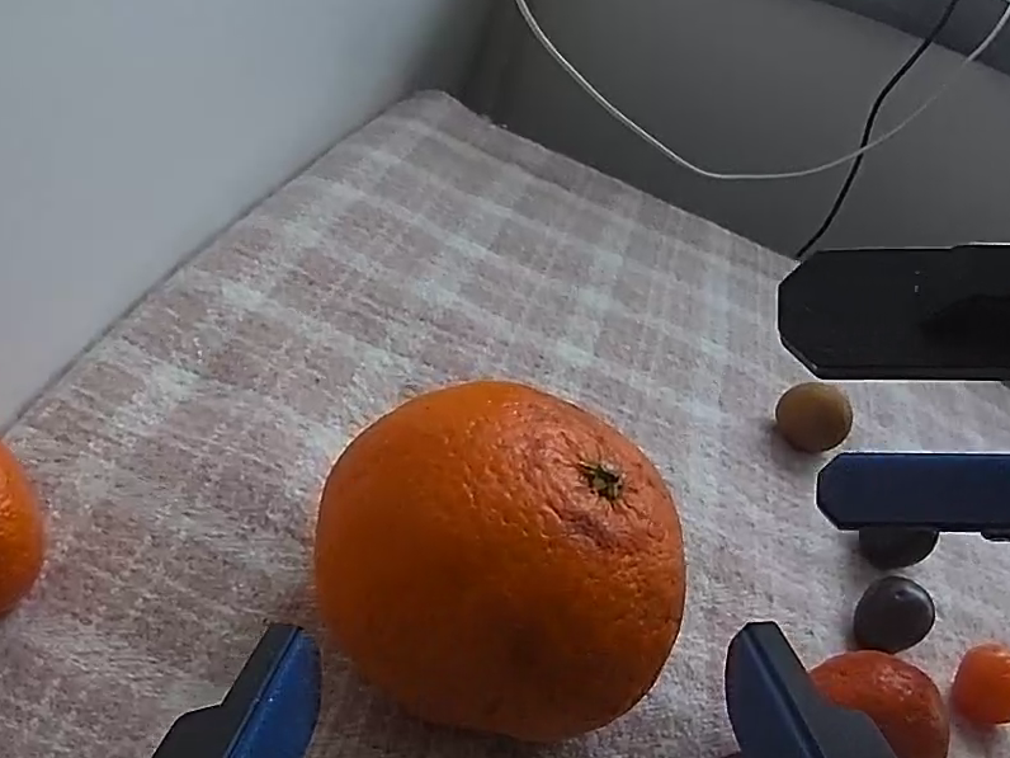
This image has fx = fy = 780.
Q1. Using top-left origin pixel coordinates, which of the large orange at <500, 573> or the brown fruit at <810, 418> has the minimum vertical coordinate?
1. the brown fruit
2. the large orange
A1. 1

Q2. Which side of the large orange at <500, 573> needs a block so the brown fruit at <810, 418> can't slide sideways into it, left or right, from the camera's view?
1. right
2. left
A2. 1

Q3. If a waterline drawn on the image rose steadily from its bottom edge, which of the large orange at <500, 573> or the brown fruit at <810, 418> would it reach first?
1. the brown fruit
2. the large orange
A3. 2

Q4. Making a two-panel strip of the large orange at <500, 573> and the brown fruit at <810, 418> arranged as they are in the photo, which panel goes on the right, the large orange at <500, 573> or the brown fruit at <810, 418>?
1. the brown fruit
2. the large orange
A4. 1

Q5. A robot ignoring depth compares the image sizes of the large orange at <500, 573> and the brown fruit at <810, 418>. Would it overestimate or underestimate the true size of the brown fruit at <810, 418> relative to the large orange at <500, 573>?
1. overestimate
2. underestimate
A5. 2

